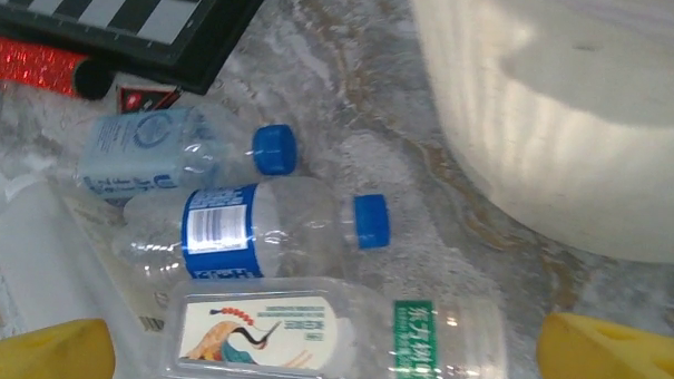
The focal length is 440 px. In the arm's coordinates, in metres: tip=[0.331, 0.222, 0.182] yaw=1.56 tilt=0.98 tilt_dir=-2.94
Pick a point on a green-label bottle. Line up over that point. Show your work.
Green-label bottle: pixel (331, 341)
Spot straight below the gripper: (403, 375)
Error right in the image ≈ -0.028 m
Error up in the image ≈ 0.014 m
Image right, in the arm's axes = (cos(yaw), sin(yaw)) = (cos(1.56), sin(1.56)) = (0.011, 1.000)
Image up, in the arm's axes = (-sin(yaw), cos(yaw)) = (-1.000, 0.011)
Move = error right × image right + error up × image up = -0.028 × (0.011, 1.000) + 0.014 × (-1.000, 0.011) = (-0.014, -0.028) m
Goal = tip + move = (0.331, 0.222) + (-0.014, -0.028) = (0.317, 0.194) m
Length of the move = √((-0.014)² + (-0.028)²) = 0.031 m
Lined up before the move (within 0.02 m)? 0.031 ≥ 0.02, so no
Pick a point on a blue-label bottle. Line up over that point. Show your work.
Blue-label bottle: pixel (254, 229)
Spot straight below the gripper: (403, 375)
Error right in the image ≈ -0.069 m
Error up in the image ≈ 0.071 m
Image right, in the arm's axes = (cos(yaw), sin(yaw)) = (cos(1.56), sin(1.56)) = (0.011, 1.000)
Image up, in the arm's axes = (-sin(yaw), cos(yaw)) = (-1.000, 0.011)
Move = error right × image right + error up × image up = -0.069 × (0.011, 1.000) + 0.071 × (-1.000, 0.011) = (-0.072, -0.068) m
Goal = tip + move = (0.331, 0.222) + (-0.072, -0.068) = (0.259, 0.154) m
Length of the move = √((-0.072)² + (-0.068)²) = 0.099 m
Lined up before the move (within 0.02 m)? 0.099 ≥ 0.02, so no
